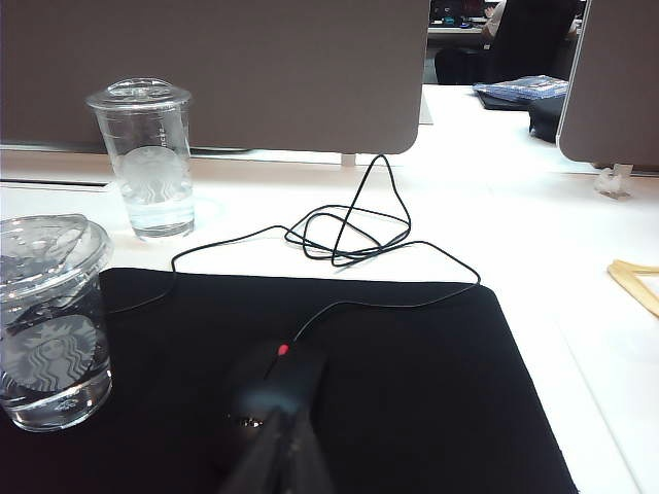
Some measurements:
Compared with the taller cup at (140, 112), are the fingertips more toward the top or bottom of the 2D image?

bottom

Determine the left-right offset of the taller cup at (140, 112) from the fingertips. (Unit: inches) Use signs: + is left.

6.9

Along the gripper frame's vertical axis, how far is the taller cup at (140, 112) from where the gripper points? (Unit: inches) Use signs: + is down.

1.5

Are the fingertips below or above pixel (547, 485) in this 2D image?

above

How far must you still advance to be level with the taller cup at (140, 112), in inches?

14.2

